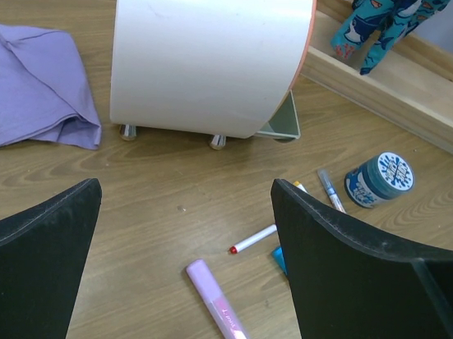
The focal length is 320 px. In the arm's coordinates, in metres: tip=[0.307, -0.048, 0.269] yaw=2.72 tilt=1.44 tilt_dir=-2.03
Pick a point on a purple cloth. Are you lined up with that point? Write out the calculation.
Purple cloth: pixel (11, 84)
Spot straight below the gripper: (131, 279)
Offset right in the image: about -0.173 m
Offset up in the image: about 0.207 m
Image right, in the arm's axes = (cos(yaw), sin(yaw)) = (cos(2.72), sin(2.72)) = (-0.912, 0.409)
Image up, in the arm's axes = (-sin(yaw), cos(yaw)) = (-0.409, -0.912)
Move = offset right * image right + offset up * image up = -0.173 * (-0.912, 0.409) + 0.207 * (-0.409, -0.912) = (0.073, -0.260) m
Goal = tip + move = (0.307, -0.048) + (0.073, -0.260) = (0.380, -0.308) m
Distance to move = sqrt(0.073^2 + (-0.260)^2) = 0.270 m
Lined up (within 0.02 m)? 0.270 >= 0.02, so no
